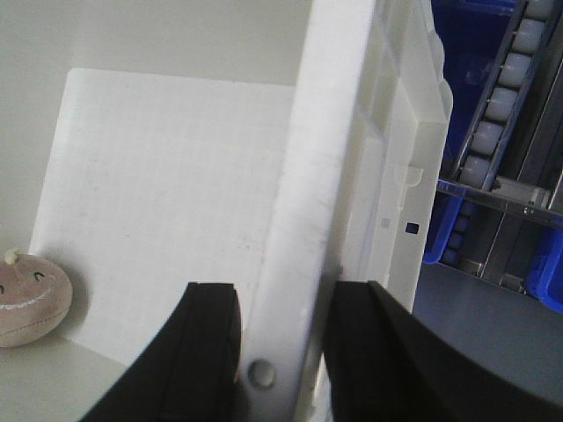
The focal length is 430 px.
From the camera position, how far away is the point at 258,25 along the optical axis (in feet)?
0.892

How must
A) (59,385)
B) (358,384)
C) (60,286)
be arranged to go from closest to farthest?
(358,384) → (59,385) → (60,286)

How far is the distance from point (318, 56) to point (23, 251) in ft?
1.414

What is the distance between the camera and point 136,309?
1.264 ft

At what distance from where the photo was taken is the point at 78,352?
39.2 centimetres

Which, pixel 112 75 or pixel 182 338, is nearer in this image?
pixel 182 338

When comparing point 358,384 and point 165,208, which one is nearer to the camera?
point 358,384

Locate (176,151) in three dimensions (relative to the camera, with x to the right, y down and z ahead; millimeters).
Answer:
(-95, -42, 395)

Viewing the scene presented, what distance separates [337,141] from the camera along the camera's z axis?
96 millimetres

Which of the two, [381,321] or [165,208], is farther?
[165,208]

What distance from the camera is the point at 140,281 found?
1.265 feet

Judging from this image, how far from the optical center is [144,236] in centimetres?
39.3

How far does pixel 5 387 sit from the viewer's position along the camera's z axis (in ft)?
1.042

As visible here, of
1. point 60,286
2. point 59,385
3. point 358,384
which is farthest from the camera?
point 60,286

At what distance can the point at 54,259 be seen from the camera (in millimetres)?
426

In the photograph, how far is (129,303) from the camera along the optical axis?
0.388m

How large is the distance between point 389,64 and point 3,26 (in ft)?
1.067

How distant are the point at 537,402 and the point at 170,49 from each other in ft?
1.122

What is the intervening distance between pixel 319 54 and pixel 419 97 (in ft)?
0.518

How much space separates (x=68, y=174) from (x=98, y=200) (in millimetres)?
42

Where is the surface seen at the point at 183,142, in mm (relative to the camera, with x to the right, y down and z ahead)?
(-88, -49, 392)

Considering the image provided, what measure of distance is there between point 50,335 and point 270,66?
0.314m

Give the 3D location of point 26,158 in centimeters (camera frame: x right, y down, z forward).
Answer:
(-23.7, -3.6, 41.0)
